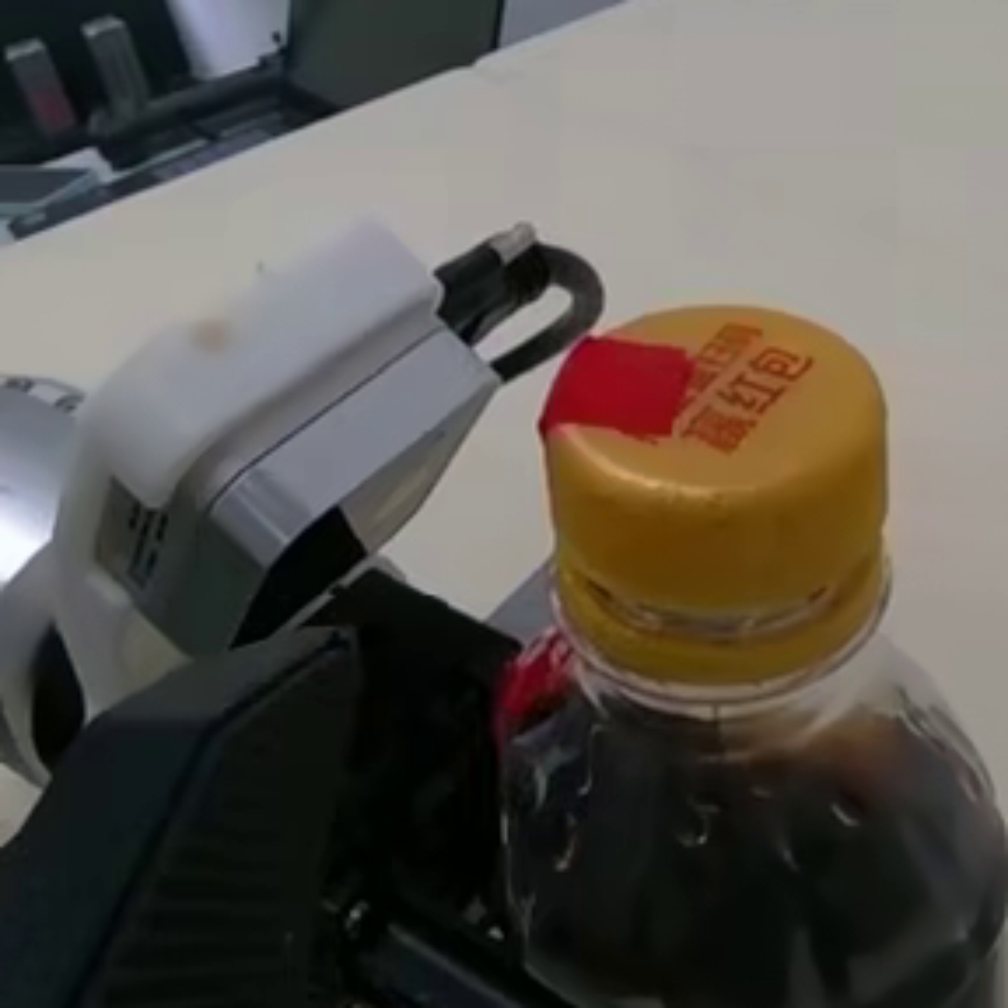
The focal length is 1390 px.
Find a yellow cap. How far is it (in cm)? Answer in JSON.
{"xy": [715, 523], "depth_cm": 10.9}
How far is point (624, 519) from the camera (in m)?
0.112
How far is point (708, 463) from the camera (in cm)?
11.0
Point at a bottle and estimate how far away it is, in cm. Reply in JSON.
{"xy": [754, 838], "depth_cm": 13.3}
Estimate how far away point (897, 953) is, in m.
0.139
